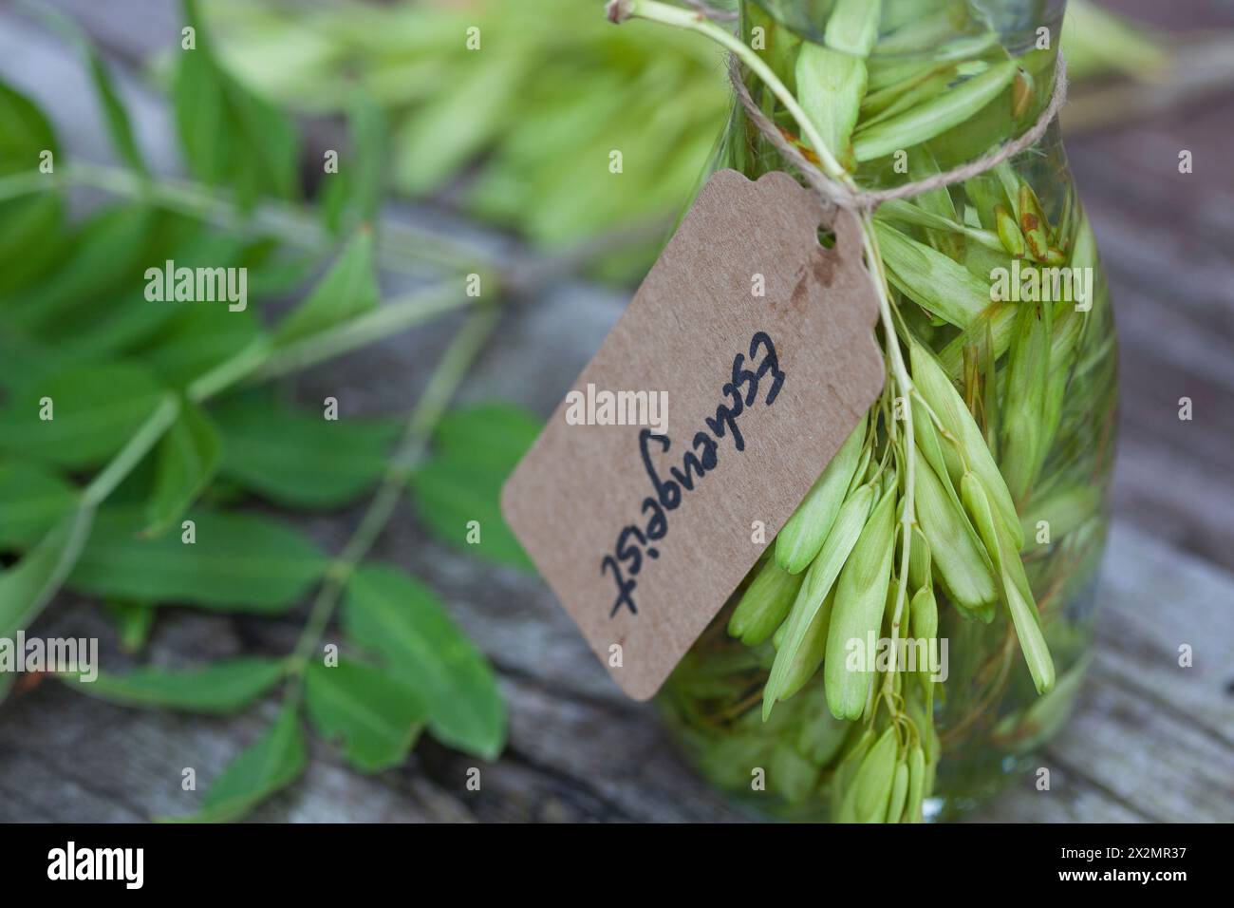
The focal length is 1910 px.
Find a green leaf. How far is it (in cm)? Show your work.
Pixel: (202, 562)
Opposite edges: (79, 559), (326, 565)
Size in the image = √((326 − 79)² + (565 − 559)²) = 247 px
Physical size ≈ 4.9 cm
Distance = focal length × physical size / size in the image = 1910 × 4.9 / 247 = 37.9 cm
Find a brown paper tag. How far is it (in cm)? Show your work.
Pixel: (714, 434)
Opposite edges: (588, 641), (817, 200)
Size in the image = √((817 − 588)² + (641 − 200)²) = 497 px
Physical size ≈ 7.9 cm
Distance = focal length × physical size / size in the image = 1910 × 7.9 / 497 = 30.4 cm
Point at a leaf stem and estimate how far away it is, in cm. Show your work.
Pixel: (390, 487)
Opposite edges: (287, 702), (486, 305)
Size in the image = √((486 − 287)² + (702 − 305)²) = 444 px
Physical size ≈ 9.5 cm
Distance = focal length × physical size / size in the image = 1910 × 9.5 / 444 = 40.9 cm
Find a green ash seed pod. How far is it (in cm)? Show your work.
Pixel: (860, 608)
Opposite edges: (835, 717), (892, 487)
Size in the image = √((892 − 835)² + (717 − 487)²) = 237 px
Physical size ≈ 3.5 cm
Distance = focal length × physical size / size in the image = 1910 × 3.5 / 237 = 28.2 cm
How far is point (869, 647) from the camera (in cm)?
28.1
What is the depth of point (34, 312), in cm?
40.7
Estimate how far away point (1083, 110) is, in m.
0.53
